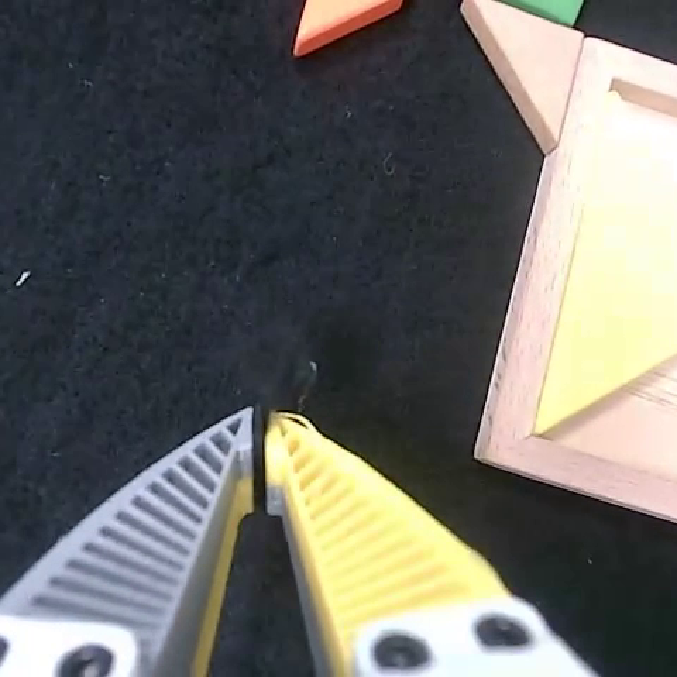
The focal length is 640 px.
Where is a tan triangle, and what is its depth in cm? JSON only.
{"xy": [522, 62], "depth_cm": 17.7}
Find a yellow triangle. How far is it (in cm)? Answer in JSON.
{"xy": [649, 303], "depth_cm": 16.9}
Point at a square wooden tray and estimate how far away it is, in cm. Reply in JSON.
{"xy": [522, 353], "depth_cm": 16.3}
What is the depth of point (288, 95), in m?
0.171
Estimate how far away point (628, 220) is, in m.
0.172
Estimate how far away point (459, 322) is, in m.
0.165
